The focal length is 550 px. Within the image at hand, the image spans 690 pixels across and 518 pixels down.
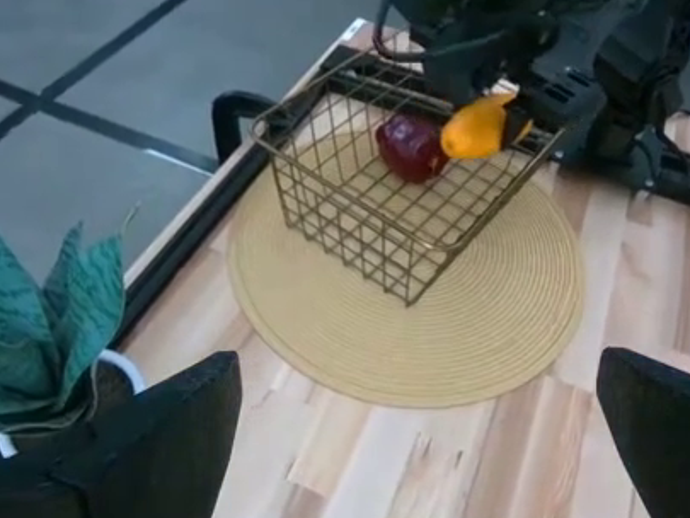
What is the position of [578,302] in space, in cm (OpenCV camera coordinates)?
(23.5, 4.4, 54.3)

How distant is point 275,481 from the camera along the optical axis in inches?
16.77

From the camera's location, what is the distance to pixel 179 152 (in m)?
2.021

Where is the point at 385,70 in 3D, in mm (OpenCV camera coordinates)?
(57, -258, 767)

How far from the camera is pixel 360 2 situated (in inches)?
109.39

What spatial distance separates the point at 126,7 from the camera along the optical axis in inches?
104.39

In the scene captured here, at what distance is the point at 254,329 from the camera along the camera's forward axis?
51.3 cm

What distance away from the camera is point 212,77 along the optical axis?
232.5 cm

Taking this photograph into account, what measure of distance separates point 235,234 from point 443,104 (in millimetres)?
332

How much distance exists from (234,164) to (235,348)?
0.238 m

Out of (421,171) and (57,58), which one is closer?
(421,171)

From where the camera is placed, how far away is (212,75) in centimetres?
233.4

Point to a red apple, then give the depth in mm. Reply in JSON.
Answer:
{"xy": [413, 147], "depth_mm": 604}

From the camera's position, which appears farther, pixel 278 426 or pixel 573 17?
pixel 573 17

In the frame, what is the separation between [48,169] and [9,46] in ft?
2.786

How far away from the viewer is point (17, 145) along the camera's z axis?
2.013 meters

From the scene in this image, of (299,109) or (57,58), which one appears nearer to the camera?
(299,109)

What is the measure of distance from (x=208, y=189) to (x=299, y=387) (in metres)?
0.258
